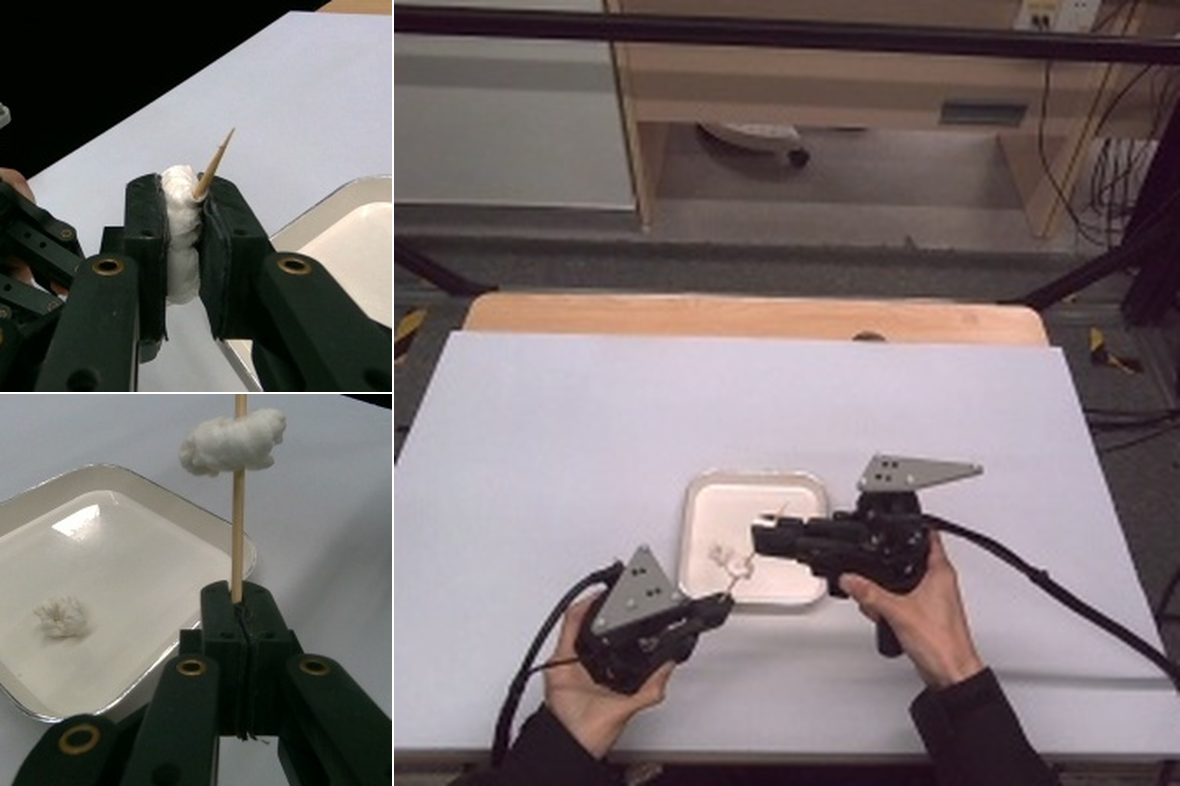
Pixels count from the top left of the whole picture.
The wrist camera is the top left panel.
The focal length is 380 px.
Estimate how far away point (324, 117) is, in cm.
34.5
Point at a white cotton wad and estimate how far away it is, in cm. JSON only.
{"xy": [180, 227], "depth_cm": 9.7}
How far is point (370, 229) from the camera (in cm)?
23.8
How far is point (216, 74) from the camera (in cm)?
51.8
